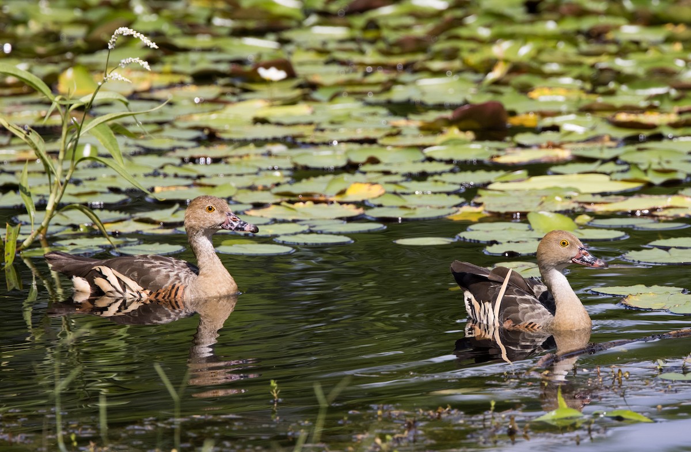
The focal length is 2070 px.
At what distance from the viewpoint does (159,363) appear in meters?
12.0

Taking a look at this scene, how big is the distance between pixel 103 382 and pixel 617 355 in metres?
2.92

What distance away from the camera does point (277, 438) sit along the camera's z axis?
9477mm

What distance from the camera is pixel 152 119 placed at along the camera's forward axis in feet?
87.2

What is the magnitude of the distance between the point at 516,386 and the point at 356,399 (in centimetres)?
90

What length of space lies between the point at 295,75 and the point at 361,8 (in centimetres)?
878

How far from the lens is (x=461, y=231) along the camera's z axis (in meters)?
17.9

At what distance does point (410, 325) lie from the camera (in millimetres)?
13234

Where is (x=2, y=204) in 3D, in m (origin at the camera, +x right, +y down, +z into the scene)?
(-3.24, -0.20, 19.55)

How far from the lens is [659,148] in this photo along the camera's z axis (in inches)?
879

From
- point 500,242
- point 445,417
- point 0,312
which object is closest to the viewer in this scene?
point 445,417

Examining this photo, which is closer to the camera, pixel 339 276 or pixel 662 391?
pixel 662 391

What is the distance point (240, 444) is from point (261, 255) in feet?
25.2

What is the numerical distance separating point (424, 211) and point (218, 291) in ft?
13.3

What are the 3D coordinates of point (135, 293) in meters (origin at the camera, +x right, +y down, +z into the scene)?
(-1.57, 0.51, 15.50)

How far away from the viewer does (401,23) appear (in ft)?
125

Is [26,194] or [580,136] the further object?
[580,136]

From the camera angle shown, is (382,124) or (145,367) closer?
(145,367)

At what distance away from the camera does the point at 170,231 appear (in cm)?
1847

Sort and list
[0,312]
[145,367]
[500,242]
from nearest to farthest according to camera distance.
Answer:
[145,367]
[0,312]
[500,242]

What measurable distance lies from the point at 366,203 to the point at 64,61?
13524mm

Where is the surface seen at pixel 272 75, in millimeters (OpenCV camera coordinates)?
(-1067, -2210, 30312)

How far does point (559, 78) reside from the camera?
1162 inches
